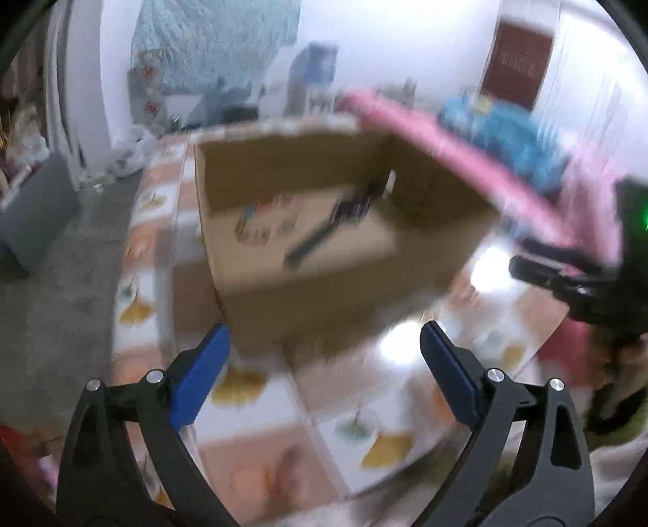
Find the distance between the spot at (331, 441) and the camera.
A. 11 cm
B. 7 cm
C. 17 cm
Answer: C
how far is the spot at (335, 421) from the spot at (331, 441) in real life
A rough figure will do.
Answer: 2 cm.
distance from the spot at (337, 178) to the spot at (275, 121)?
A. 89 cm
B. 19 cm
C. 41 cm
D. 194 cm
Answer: C
